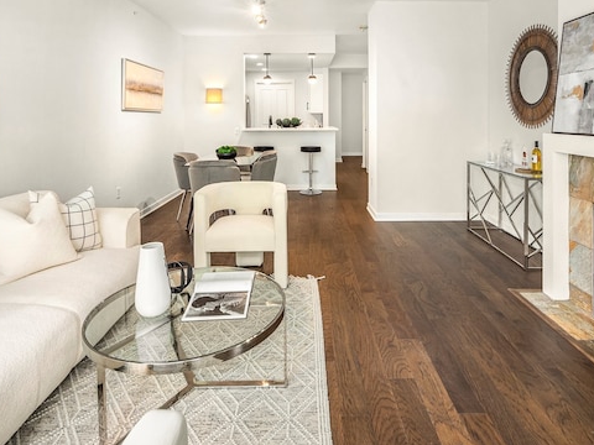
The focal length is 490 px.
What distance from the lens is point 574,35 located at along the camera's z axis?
9.47 feet

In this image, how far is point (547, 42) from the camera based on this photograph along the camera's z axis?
4.27 m

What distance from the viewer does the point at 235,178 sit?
4935 millimetres

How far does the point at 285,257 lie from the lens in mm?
3442

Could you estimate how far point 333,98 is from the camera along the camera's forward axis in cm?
1277

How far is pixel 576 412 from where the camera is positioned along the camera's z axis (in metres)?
1.98

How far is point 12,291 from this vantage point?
232 centimetres

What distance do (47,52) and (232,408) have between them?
324 cm

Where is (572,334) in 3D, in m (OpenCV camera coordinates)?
(1.54, 0.62, 2.70)

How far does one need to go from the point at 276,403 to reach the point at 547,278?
7.18 feet

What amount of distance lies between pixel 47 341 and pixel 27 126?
2297 mm

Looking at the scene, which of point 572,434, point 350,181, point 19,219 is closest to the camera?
point 572,434

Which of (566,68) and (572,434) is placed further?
(566,68)

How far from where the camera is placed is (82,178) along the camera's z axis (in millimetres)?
4516

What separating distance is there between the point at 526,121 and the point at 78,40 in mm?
4262

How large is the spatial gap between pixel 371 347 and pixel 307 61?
27.5ft

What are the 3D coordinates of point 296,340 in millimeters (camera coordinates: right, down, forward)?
(-2, 654, 2696)

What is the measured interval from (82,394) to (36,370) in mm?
396

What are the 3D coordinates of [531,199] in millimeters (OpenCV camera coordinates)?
(2277, -222, 4688)

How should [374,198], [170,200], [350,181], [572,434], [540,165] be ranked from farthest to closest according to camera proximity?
[350,181]
[170,200]
[374,198]
[540,165]
[572,434]

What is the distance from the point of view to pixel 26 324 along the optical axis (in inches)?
77.0

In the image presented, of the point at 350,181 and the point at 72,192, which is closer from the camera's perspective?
the point at 72,192

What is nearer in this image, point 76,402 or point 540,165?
point 76,402
